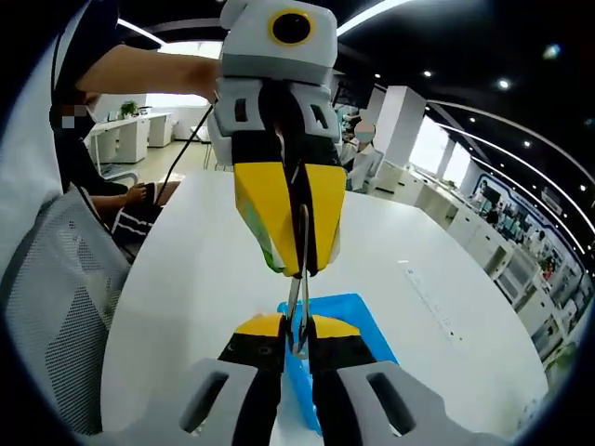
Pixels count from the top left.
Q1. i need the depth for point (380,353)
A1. 7.8 inches.

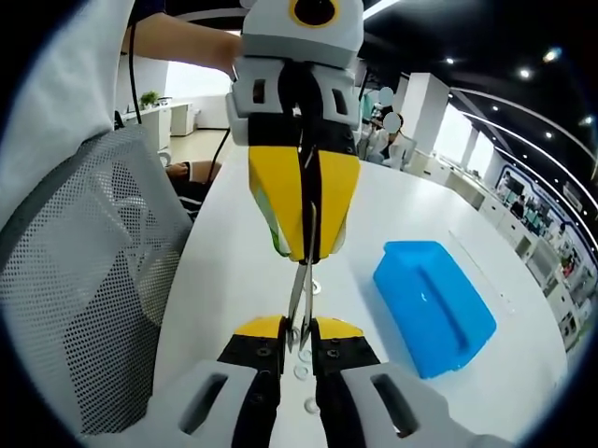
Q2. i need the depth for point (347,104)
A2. 3.8 inches.

